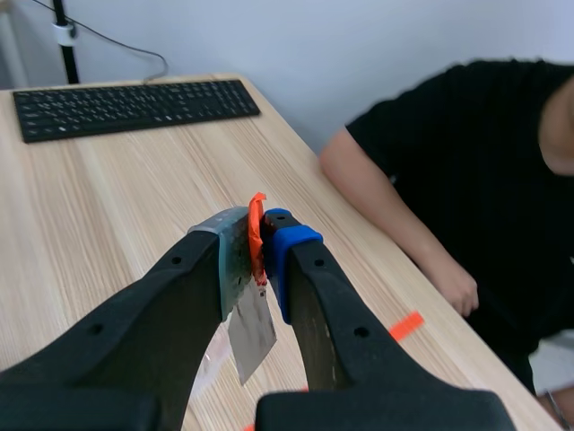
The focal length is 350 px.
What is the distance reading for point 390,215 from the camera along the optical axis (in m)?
0.60

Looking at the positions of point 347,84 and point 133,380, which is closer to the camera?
point 133,380

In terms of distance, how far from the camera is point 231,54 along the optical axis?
2.614 feet

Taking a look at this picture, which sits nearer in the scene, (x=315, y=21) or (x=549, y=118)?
(x=549, y=118)

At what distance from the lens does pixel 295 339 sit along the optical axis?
445 millimetres

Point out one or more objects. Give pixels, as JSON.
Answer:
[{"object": "sheet", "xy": [251, 328]}]

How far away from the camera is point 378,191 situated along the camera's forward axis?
0.61 m

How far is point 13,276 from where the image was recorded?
0.40m

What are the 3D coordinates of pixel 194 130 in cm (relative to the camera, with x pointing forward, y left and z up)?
(65.5, 18.4, 15.5)

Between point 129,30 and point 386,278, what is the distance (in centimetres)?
75.8

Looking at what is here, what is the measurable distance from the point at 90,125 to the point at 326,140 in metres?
0.56

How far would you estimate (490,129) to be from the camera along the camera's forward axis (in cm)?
54.6

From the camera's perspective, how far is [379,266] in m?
0.56

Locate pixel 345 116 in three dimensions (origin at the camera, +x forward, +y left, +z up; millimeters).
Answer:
(884, -134, 245)

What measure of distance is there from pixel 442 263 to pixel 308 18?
0.56 meters

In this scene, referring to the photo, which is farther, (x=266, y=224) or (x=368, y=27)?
(x=368, y=27)

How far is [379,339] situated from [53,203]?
541 millimetres

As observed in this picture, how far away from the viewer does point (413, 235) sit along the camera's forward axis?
594 millimetres
